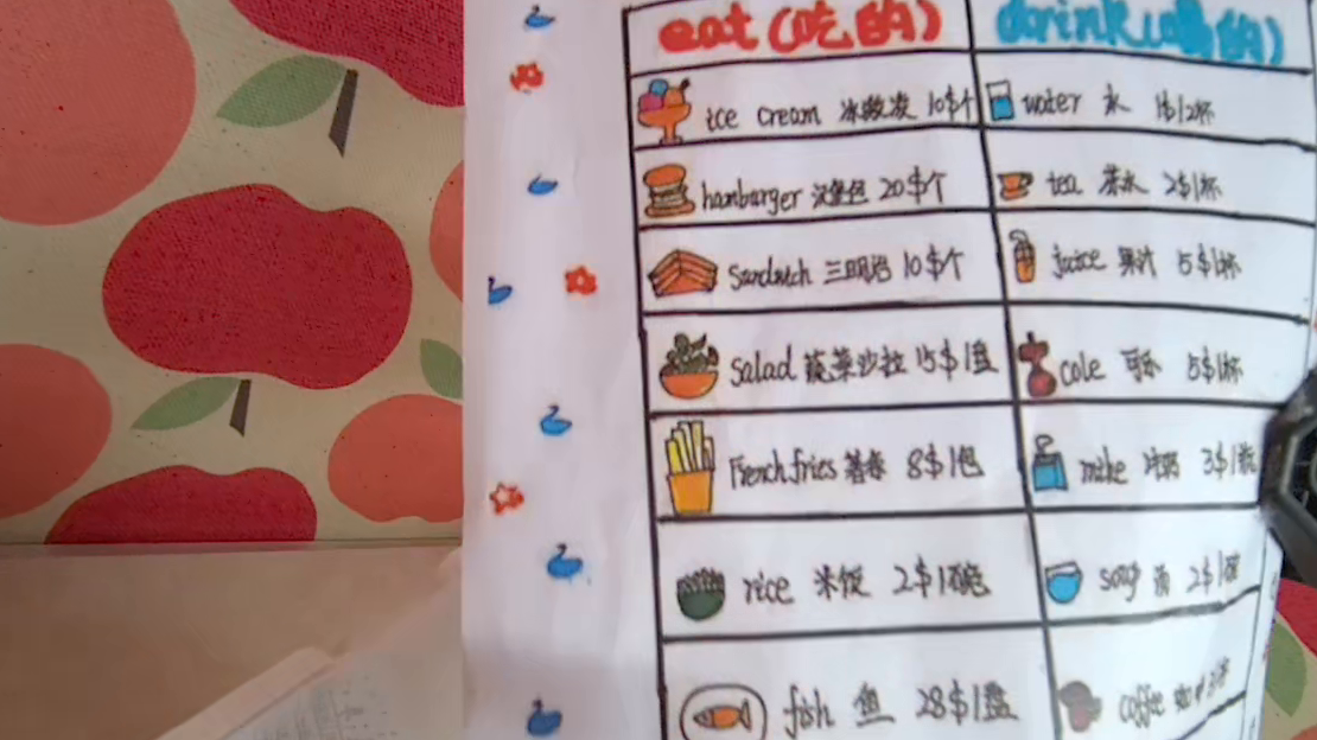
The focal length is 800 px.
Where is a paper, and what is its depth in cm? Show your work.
Position in the image: (909, 20)
Opposite edges: (467, 452), (1258, 457)
Apparent size = sqrt((1258 - 467)**2 + (457 - 452)**2) = 791 px
Physical size ~ 14.8 cm
Distance = focal length * physical size / apparent size = 800 * 14.8 / 791 = 15.0 cm
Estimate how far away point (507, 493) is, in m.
0.148
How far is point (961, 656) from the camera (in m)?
0.141
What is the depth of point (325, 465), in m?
0.594
